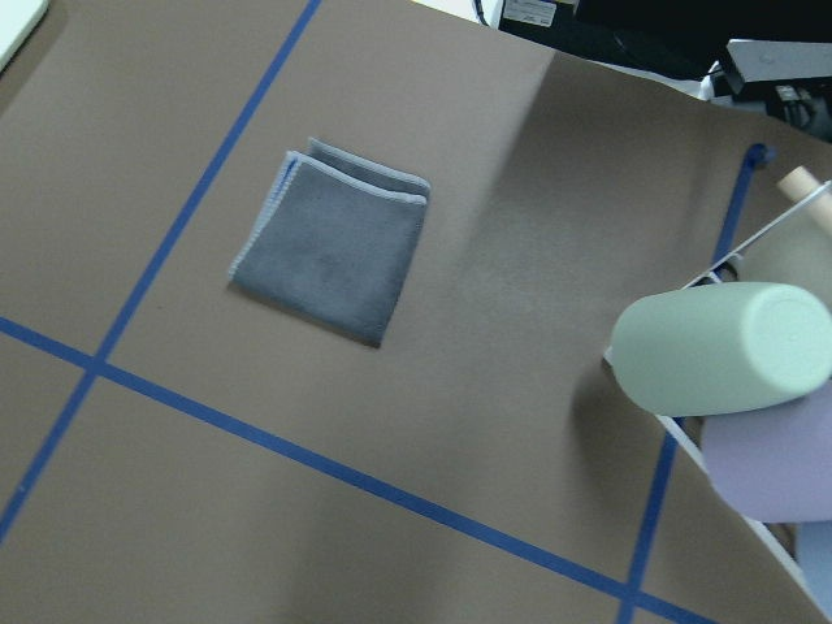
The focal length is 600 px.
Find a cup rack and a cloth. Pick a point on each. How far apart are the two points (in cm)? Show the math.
Cup rack: pixel (723, 479), depth ≈ 34.8 cm
Cloth: pixel (332, 239), depth ≈ 45.7 cm
Offset across the image ≈ 28.6 cm
Depth offset = 45.7 − 34.8 = 10.9 cm
Total distance = √(offset across the image² + depth offset²) = √(28.6² + 10.9²) = 30.6 cm
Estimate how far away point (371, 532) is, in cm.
40.3
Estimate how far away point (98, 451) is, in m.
0.417
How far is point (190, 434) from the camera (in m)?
0.421
